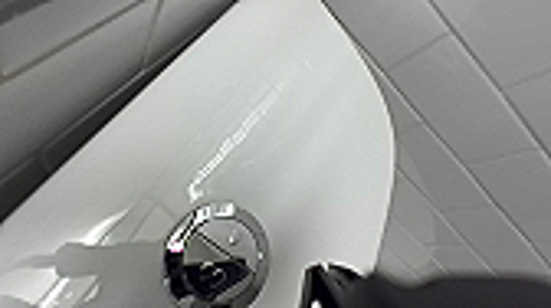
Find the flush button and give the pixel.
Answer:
[214, 257]

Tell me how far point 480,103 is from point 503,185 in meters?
0.12

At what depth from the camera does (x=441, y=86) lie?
1.029ft

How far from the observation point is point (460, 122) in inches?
13.02

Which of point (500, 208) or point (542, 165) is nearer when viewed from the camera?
point (542, 165)

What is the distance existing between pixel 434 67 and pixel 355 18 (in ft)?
0.32

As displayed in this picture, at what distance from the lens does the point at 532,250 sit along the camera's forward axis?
40.3 cm

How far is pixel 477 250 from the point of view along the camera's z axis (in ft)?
1.50

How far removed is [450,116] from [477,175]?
0.310 ft

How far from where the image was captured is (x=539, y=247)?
395mm

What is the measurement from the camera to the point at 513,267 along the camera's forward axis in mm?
441

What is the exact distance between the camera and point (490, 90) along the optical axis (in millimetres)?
292

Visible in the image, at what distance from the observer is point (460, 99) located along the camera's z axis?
314mm

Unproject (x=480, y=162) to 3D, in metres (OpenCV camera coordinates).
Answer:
(0.252, 0.000, 0.351)

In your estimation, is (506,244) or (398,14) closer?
(398,14)

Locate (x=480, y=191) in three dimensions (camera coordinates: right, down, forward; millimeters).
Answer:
(273, 38, 380)

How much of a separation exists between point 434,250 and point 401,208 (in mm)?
113
